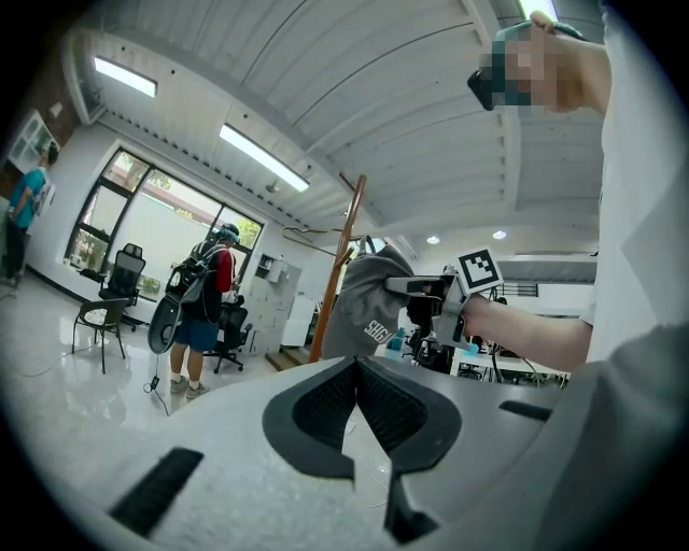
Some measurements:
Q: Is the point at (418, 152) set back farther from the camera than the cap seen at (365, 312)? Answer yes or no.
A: yes
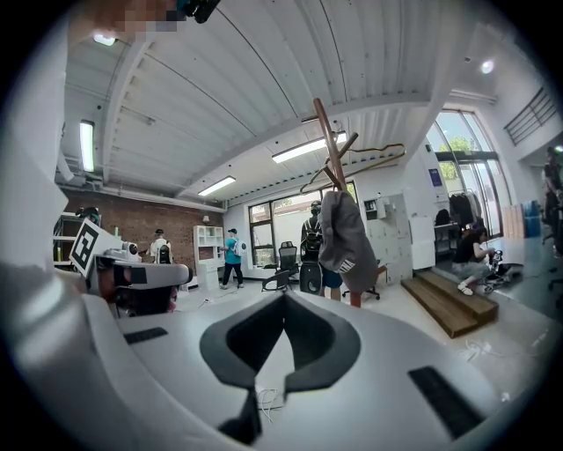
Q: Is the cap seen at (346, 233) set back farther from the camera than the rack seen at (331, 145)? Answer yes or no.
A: no
